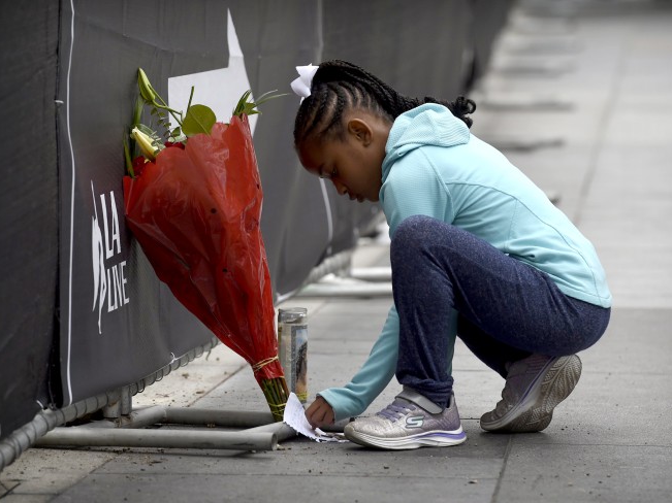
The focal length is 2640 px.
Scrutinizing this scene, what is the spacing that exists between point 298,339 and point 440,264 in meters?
1.26

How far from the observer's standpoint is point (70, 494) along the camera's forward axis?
21.5 ft

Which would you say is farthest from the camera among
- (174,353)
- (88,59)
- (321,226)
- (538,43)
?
(538,43)

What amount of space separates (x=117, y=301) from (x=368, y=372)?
0.77m

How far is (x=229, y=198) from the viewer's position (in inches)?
281

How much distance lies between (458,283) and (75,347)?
1076 millimetres

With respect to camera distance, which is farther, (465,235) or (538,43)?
(538,43)

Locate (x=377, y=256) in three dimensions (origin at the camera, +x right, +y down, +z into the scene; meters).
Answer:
(0.24, 0.03, 15.06)

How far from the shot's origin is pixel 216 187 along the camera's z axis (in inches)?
278

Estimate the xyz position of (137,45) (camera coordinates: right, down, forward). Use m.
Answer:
(-0.55, -0.57, 7.27)

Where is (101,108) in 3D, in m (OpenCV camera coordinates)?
(-0.61, -0.37, 6.86)

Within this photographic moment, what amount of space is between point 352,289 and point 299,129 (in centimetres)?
549

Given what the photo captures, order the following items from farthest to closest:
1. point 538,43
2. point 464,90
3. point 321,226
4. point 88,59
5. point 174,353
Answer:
1. point 538,43
2. point 464,90
3. point 321,226
4. point 174,353
5. point 88,59

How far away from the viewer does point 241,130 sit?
7293 millimetres

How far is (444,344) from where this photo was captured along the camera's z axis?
23.4 ft

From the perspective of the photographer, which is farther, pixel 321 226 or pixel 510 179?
pixel 321 226

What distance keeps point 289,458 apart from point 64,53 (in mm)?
1437

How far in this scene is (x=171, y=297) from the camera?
8062 millimetres

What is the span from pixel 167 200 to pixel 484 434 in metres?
1.27

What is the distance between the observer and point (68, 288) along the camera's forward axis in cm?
651

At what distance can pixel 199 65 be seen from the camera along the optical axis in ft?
27.1

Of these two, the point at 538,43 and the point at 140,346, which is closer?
the point at 140,346

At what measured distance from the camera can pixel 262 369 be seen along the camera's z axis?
24.7 ft
